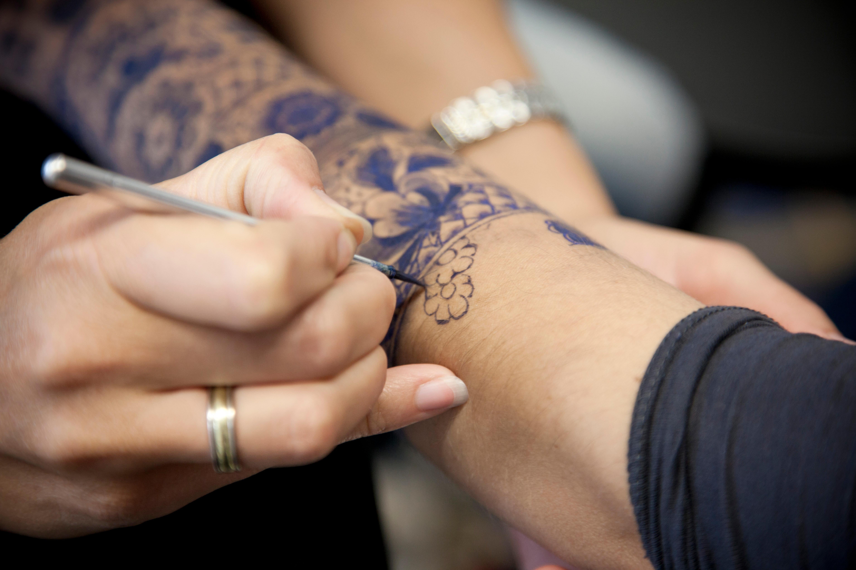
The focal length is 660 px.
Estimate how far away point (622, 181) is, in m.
0.415
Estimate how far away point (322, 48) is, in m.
0.319
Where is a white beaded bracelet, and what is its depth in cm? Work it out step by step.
Position in the image: (495, 112)
Opposite edges: (428, 129), (555, 96)
Size in the image = sqrt((555 - 428)^2 + (129 - 96)^2) = 131 px
True size: about 5.9 cm
Depth = focal length * true size / size in the image = 660 * 5.9 / 131 = 29.7 cm
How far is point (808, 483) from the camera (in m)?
0.145
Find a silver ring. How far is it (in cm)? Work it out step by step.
Position in the image: (222, 430)
Opposite edges: (218, 386), (226, 473)
Size in the image = sqrt((226 - 218)^2 + (473 - 386)^2) = 87 px
True size: about 1.9 cm
Depth = focal length * true size / size in the image = 660 * 1.9 / 87 = 14.4 cm
